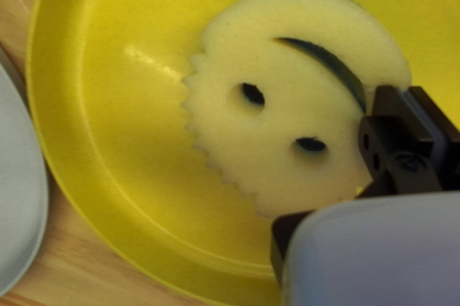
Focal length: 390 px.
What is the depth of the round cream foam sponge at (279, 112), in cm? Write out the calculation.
Physical size ~ 9.9 cm
Edge pixels: (222, 173), (371, 15)
Apparent size = sqrt((371 - 222)**2 + (173 - 15)**2) = 217 px
Depth = focal length * physical size / apparent size = 390 * 9.9 / 217 = 17.8 cm
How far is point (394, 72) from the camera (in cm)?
14.9
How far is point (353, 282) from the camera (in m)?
0.065
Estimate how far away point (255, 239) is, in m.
0.244
